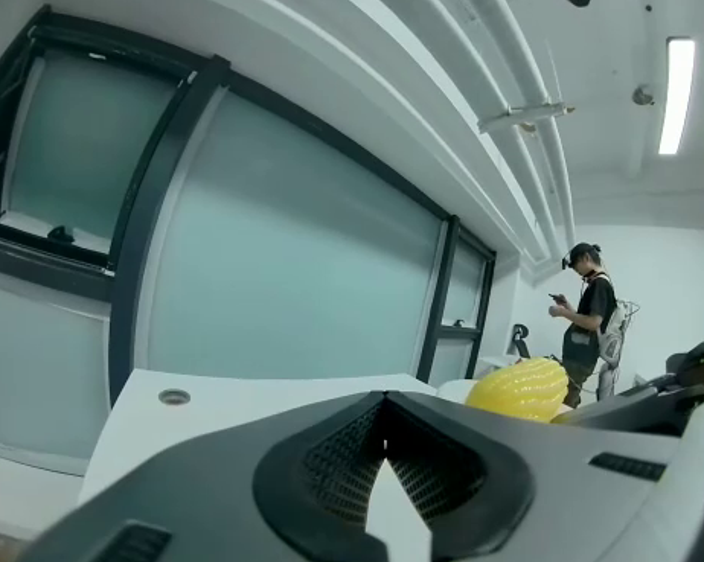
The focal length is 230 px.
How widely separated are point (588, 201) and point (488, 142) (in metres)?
2.538

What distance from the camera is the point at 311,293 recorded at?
1044 millimetres

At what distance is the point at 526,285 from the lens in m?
2.170

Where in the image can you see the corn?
(520, 389)

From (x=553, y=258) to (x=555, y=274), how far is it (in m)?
0.230

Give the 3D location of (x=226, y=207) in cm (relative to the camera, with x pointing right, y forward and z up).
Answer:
(-47.2, 80.2, 27.1)

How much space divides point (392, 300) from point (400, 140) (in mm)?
865

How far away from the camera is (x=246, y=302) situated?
0.881 meters

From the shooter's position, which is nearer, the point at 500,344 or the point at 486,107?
the point at 486,107

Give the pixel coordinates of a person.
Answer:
(592, 314)

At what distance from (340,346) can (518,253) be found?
6.221 ft

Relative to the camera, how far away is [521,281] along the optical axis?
2008 mm

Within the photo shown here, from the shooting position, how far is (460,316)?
1875 mm

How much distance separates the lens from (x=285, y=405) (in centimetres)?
47.1

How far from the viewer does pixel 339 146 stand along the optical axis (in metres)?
1.009

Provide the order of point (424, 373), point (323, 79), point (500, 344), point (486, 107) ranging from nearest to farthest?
point (323, 79) → point (486, 107) → point (424, 373) → point (500, 344)

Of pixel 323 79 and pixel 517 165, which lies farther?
pixel 517 165

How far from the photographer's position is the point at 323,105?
31.59 inches

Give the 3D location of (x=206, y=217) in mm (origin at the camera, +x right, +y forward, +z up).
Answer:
(-528, 763, 229)
